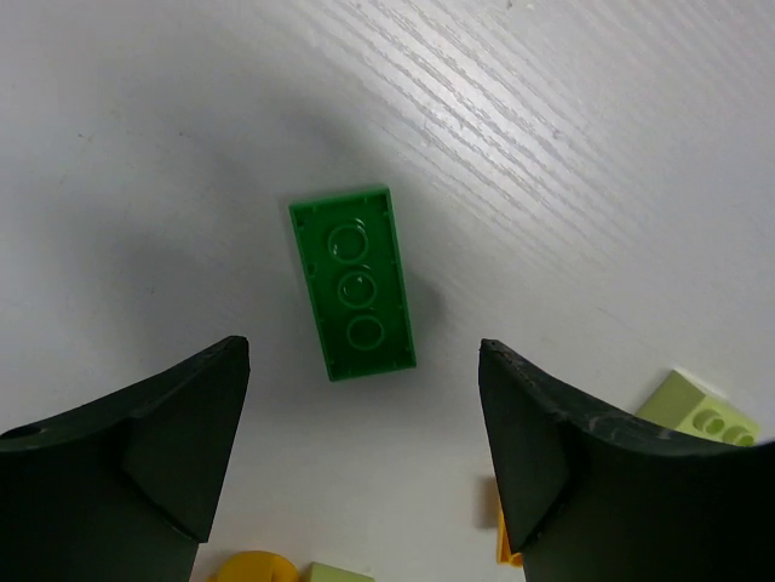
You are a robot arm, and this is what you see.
Could you tell me how far to the left or right the pale green lego near [682, 406] is from the fingers, in centimetres? Number only. Count left as positive. Answer: -12.3
Distance from the jaw tips to the dark green rectangular plastic brick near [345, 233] along the approach axis, in centimetres? Number only. Answer: 3.2
how far sideways is the dark green rectangular plastic brick from the tool tip
(in centimetres) Number only. Use signs: + is left. Answer: +0.5
Looking at this photo, what's the depth of the pale green lego near [682, 406], in centimetres? Number only. Answer: 18.2
